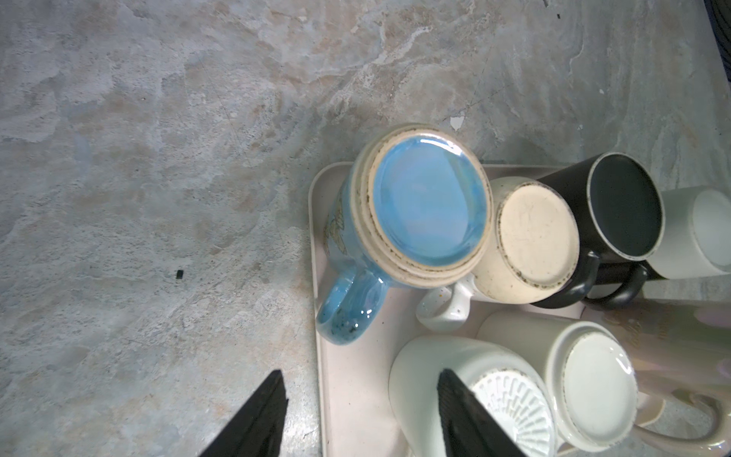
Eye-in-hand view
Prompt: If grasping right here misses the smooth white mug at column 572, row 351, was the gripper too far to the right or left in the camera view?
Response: left

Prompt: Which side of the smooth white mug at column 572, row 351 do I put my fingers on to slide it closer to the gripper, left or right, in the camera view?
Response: right

